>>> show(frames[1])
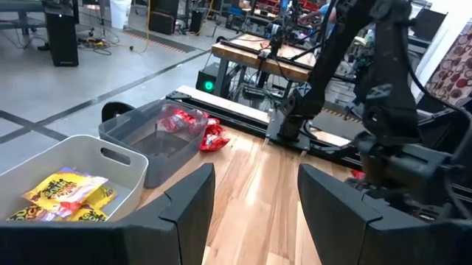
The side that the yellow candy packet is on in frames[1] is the left.
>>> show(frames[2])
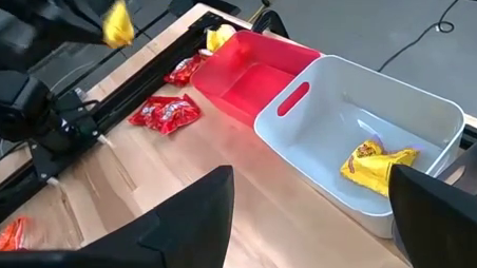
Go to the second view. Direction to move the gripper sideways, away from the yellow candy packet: left.
